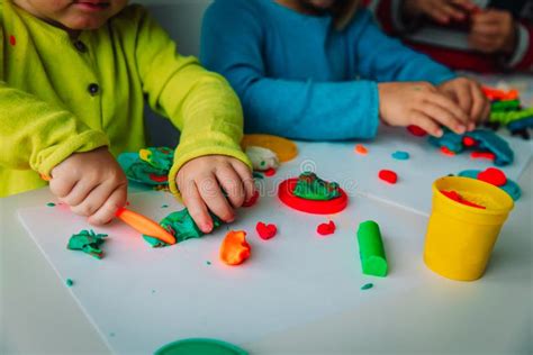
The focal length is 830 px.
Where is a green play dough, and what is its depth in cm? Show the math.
Position in the image: (180, 227)
Edge pixels: (143, 237), (219, 218)
Size in the image = √((219 - 143)² + (237 - 218)²) = 78 px
Real size ≈ 6.4 cm
Distance from the camera = focal length × real size / size in the image = 830 × 6.4 / 78 = 68.1 cm
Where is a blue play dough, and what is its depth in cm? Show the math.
Position in the image: (482, 144)
Edge pixels: (430, 137), (512, 151)
Size in the image = √((512 - 430)² + (151 - 137)²) = 83 px
Real size ≈ 8.8 cm
Distance from the camera = focal length × real size / size in the image = 830 × 8.8 / 83 = 88.0 cm
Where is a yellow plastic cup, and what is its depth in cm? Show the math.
Position in the image: (464, 227)
Edge pixels: (448, 278), (479, 181)
Size in the image = √((479 - 448)² + (278 - 181)²) = 102 px
Real size ≈ 7.8 cm
Distance from the camera = focal length × real size / size in the image = 830 × 7.8 / 102 = 63.5 cm
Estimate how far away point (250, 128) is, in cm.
94.7
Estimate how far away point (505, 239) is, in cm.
70.4
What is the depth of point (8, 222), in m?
0.67
